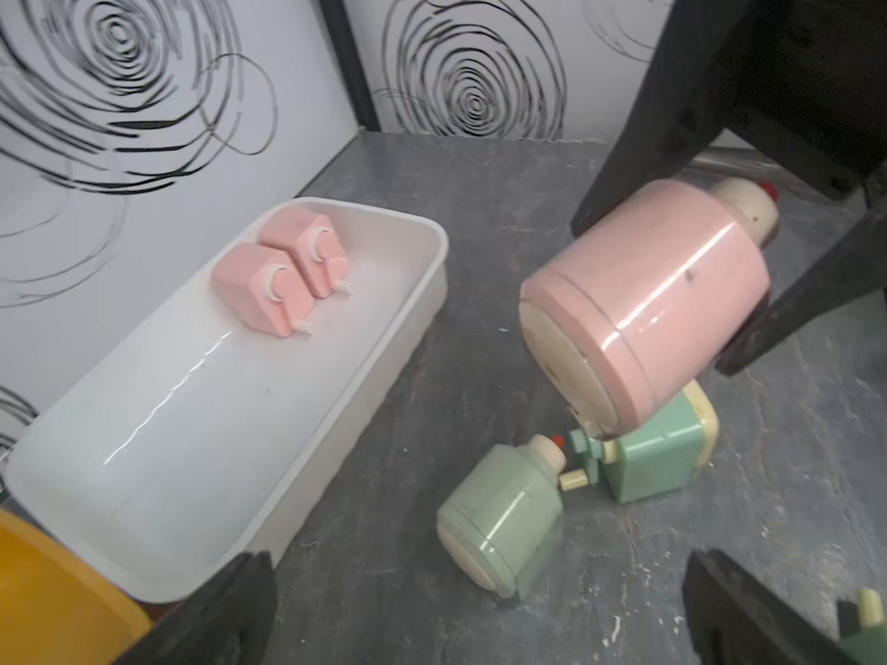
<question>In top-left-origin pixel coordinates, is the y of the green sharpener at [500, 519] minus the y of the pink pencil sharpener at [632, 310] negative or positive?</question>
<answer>Positive.</answer>
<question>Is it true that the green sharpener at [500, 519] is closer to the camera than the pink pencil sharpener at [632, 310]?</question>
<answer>No.</answer>
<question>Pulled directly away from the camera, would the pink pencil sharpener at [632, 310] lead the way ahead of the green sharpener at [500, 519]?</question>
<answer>No.</answer>
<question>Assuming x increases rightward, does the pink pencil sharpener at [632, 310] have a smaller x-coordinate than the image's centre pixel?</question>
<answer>No.</answer>
